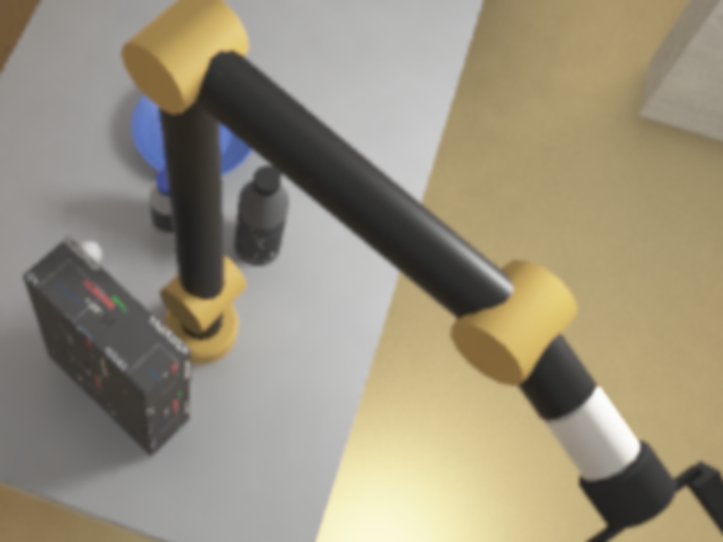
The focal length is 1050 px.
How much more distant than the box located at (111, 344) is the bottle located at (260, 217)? 19.2 centimeters
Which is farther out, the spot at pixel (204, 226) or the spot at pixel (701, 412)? the spot at pixel (701, 412)
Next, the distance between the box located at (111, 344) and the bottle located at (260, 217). 25.6 centimeters
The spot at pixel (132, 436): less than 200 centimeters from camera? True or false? true
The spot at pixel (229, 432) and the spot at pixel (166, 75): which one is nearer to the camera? the spot at pixel (166, 75)
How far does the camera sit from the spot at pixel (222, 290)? 104.4 centimeters
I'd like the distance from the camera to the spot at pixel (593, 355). 207.6 centimeters
